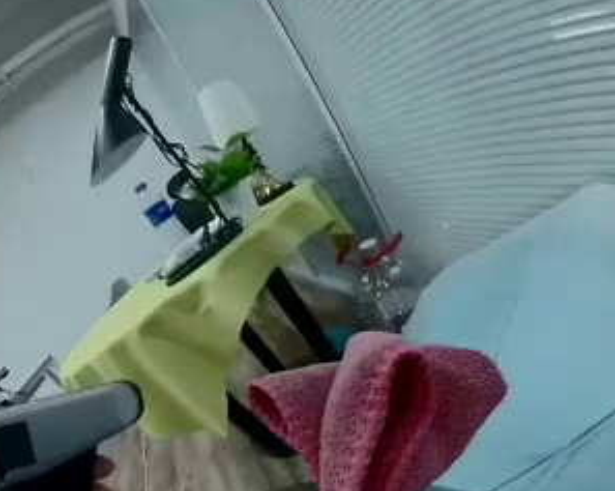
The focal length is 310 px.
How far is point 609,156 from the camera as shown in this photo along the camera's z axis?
395mm

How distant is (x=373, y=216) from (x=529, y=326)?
0.89m

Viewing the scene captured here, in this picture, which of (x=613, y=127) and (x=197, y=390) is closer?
(x=613, y=127)

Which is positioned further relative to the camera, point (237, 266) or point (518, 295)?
point (237, 266)

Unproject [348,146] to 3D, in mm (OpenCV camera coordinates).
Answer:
(129, -332, 1043)

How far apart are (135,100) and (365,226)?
866 millimetres

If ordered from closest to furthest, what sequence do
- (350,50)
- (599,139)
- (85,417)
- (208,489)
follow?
1. (85,417)
2. (599,139)
3. (350,50)
4. (208,489)

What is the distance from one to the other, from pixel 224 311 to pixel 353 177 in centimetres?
71.8

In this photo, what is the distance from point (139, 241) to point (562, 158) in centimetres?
354.9

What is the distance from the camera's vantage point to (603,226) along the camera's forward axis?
29.4 centimetres

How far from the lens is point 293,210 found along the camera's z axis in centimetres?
76.6

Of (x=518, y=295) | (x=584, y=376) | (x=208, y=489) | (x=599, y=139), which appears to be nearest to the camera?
(x=584, y=376)

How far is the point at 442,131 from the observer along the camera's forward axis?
27.89 inches

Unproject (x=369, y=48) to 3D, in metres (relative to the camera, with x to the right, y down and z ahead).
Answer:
(0.136, -0.500, 0.749)

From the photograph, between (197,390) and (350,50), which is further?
(350,50)

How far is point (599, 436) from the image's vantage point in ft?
0.52

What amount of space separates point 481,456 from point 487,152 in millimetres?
619

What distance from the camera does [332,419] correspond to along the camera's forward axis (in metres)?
0.08

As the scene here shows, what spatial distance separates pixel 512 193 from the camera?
620 millimetres

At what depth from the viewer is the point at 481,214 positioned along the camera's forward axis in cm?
73.0

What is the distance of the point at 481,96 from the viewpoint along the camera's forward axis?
22.46 inches

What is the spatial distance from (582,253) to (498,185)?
16.09 inches

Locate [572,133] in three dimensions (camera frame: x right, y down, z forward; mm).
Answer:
(454, -228, 442)
